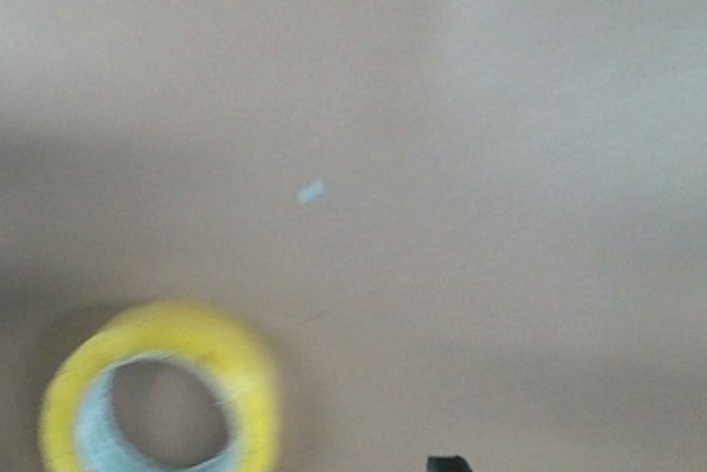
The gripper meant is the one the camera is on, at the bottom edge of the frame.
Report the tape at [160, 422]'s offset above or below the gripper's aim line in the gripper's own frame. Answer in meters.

0.089 meters down

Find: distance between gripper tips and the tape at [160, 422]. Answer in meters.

0.253 meters

